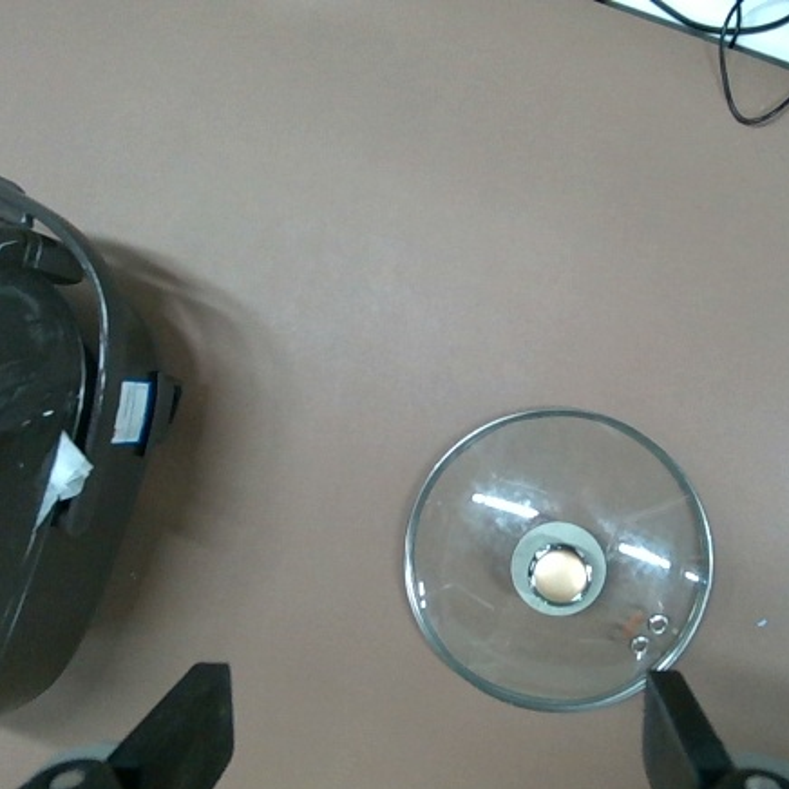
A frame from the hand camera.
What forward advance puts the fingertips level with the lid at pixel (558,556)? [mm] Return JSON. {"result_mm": 332}
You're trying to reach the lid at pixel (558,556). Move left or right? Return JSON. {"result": "right"}
